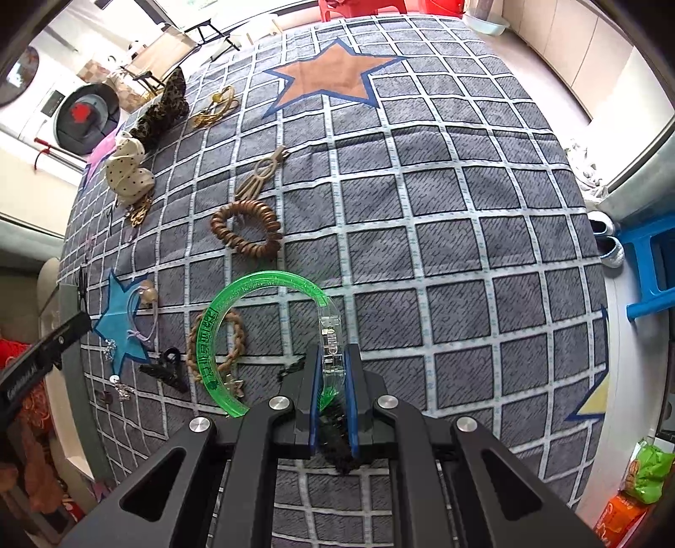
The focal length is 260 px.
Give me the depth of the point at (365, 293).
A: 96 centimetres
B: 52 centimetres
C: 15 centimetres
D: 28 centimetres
C
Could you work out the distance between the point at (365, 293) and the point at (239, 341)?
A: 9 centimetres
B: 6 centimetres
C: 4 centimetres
A
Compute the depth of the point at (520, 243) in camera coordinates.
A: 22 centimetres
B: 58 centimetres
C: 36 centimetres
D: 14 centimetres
D
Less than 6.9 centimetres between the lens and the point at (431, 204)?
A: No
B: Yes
A
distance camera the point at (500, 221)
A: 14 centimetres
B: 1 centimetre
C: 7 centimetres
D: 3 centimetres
A
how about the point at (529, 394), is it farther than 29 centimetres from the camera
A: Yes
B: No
B
